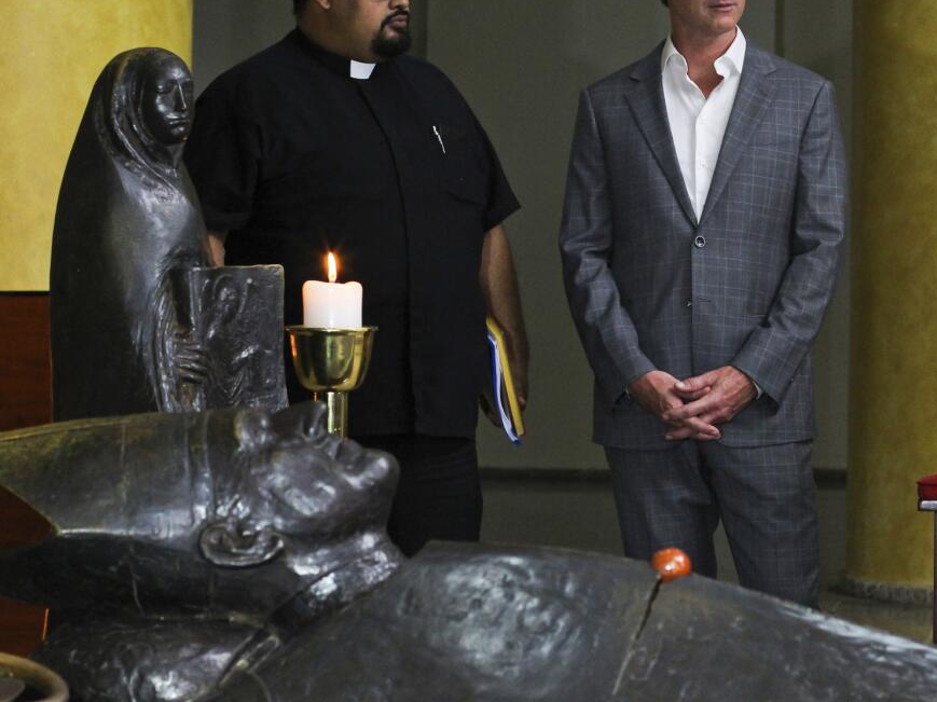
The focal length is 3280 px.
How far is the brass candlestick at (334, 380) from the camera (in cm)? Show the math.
Edge pixels: (340, 329), (340, 437)
Actual size ≈ 13.5 cm
Size in the image = 437 − 329 = 108 px
Distance = focal length × actual size ÷ size in the image = 3280 × 13.5 ÷ 108 = 410.0 cm
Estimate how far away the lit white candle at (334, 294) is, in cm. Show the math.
Edge pixels: (331, 250), (331, 330)
Actual size ≈ 10.1 cm
Size in the image = 330 − 250 = 80 px
Distance = focal length × actual size ÷ size in the image = 3280 × 10.1 ÷ 80 = 414.1 cm
